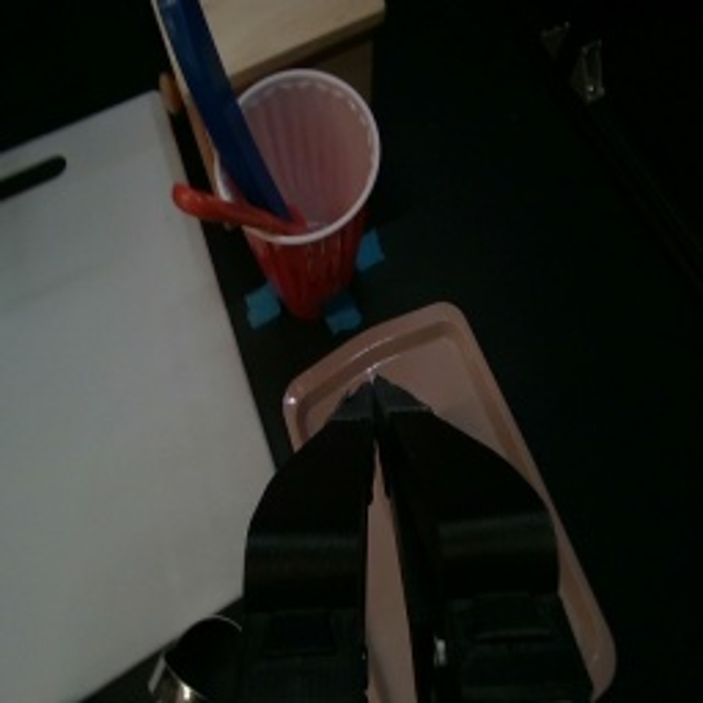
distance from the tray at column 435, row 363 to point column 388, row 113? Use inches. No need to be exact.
8
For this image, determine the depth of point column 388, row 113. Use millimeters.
407
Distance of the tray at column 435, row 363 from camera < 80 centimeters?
yes
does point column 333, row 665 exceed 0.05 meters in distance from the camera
yes
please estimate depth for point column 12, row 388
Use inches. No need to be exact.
12
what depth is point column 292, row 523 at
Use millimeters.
74
